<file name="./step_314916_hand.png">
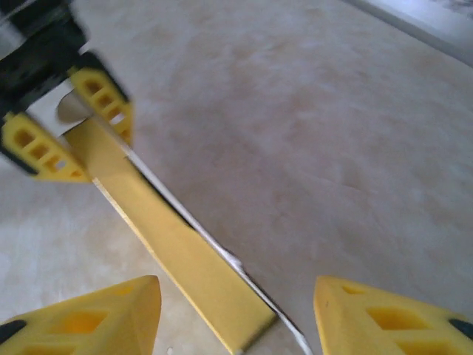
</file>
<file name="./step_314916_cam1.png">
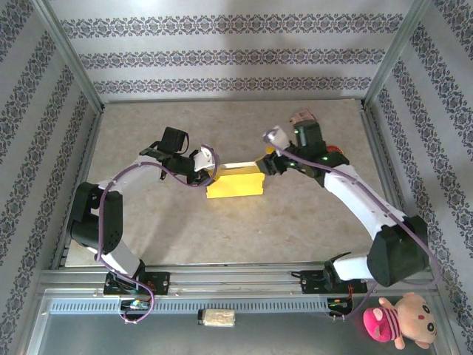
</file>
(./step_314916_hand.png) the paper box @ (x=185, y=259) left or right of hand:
left
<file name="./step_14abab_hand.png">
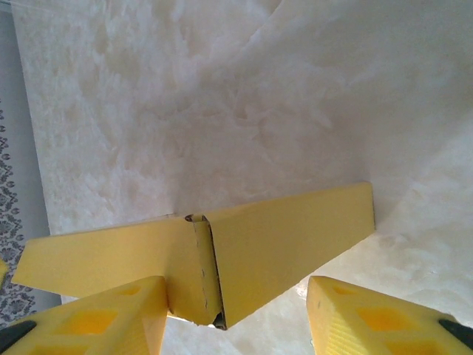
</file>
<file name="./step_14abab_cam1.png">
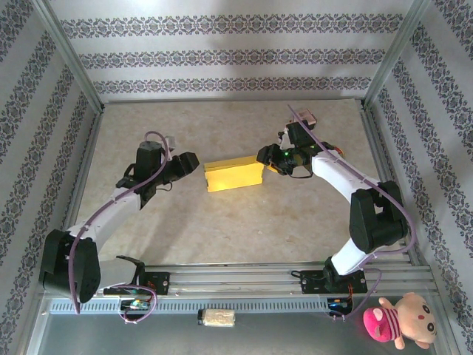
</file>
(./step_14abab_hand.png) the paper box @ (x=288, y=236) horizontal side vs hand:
right
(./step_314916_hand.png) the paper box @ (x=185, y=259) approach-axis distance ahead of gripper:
0.060 metres
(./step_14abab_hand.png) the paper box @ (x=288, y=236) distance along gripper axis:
0.020 metres
